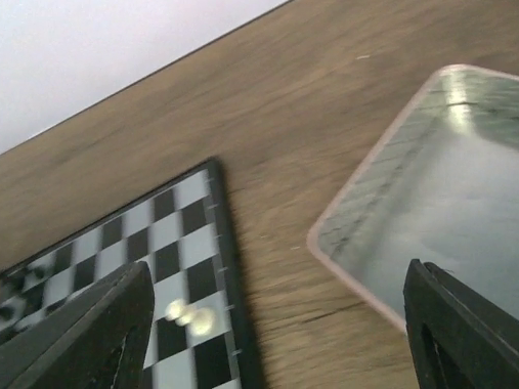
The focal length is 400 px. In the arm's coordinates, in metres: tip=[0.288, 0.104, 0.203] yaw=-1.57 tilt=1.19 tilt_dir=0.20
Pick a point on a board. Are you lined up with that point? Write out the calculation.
Board: at (176, 229)
Spot straight below the gripper: below the picture
Error right in the picture ≈ -0.186 m
Error up in the picture ≈ 0.139 m
Picture right, in the arm's axes = (cos(yaw), sin(yaw)) = (cos(-1.57), sin(-1.57)) = (0.001, -1.000)
Picture up, in the arm's axes = (-sin(yaw), cos(yaw)) = (1.000, 0.001)
Move = error right × picture right + error up × picture up = -0.186 × (0.001, -1.000) + 0.139 × (1.000, 0.001) = (0.139, 0.186) m
Target = tip + move = (0.288, 0.104) + (0.139, 0.186) = (0.427, 0.290) m
Distance to move = √(0.139² + 0.186²) = 0.232 m
Lined up (within 0.02 m)? 0.232 ≥ 0.02, so no
